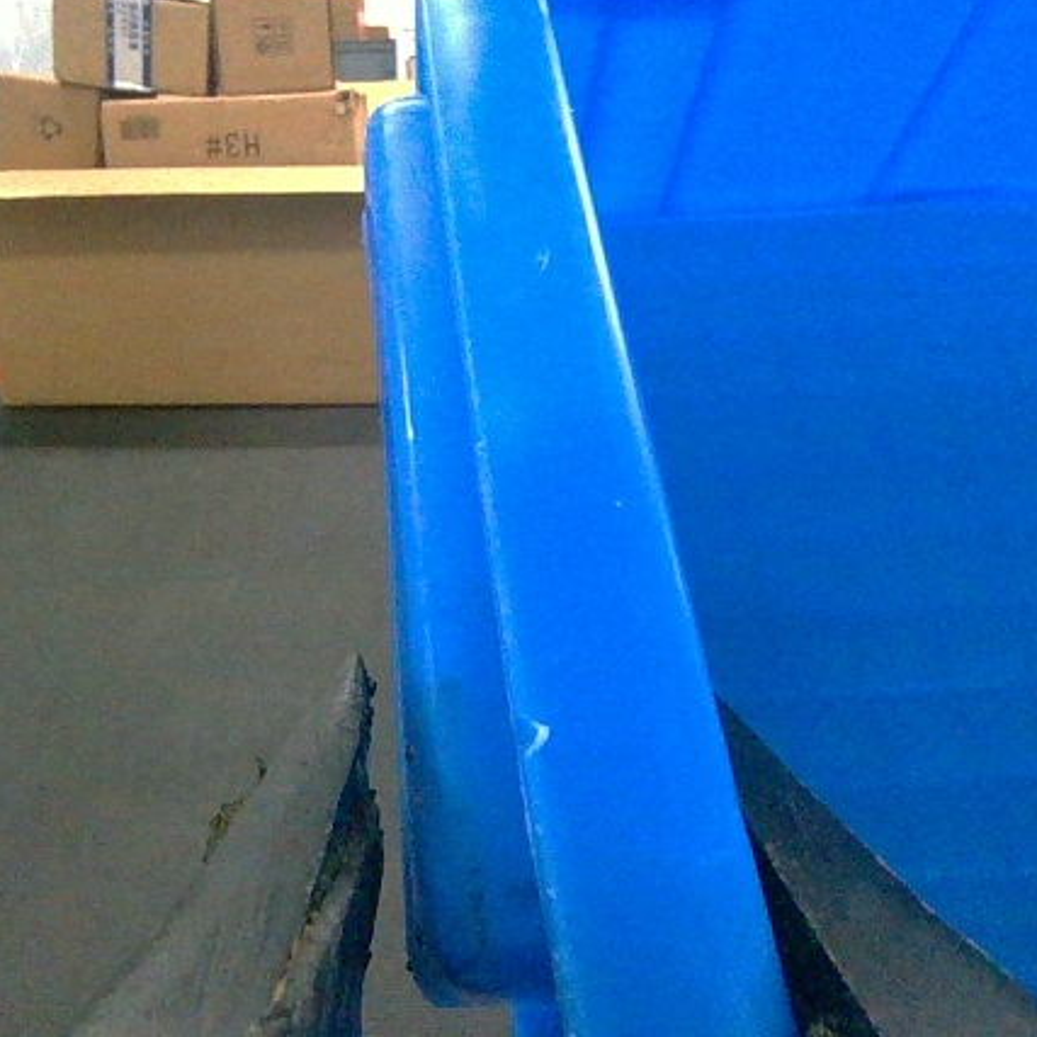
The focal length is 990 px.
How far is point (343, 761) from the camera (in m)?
0.086
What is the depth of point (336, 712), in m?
0.093
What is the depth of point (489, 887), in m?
0.069
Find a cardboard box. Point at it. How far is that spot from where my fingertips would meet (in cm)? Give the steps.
Where the fingertips would meet: at (492, 699), depth ≈ 10.0 cm
Cardboard box: at (127, 40), depth ≈ 98.8 cm
Ahead = object depth − fingertip depth = 98.8 − 10.0 = 88.8 cm
Right of the fingertips ≈ -29.0 cm
Down from the fingertips ≈ -46.4 cm
Straight-line distance = √(ahead² + right² + down²) = √(88.8² + (-29.0)² + (-46.4)²) = 104.3 cm
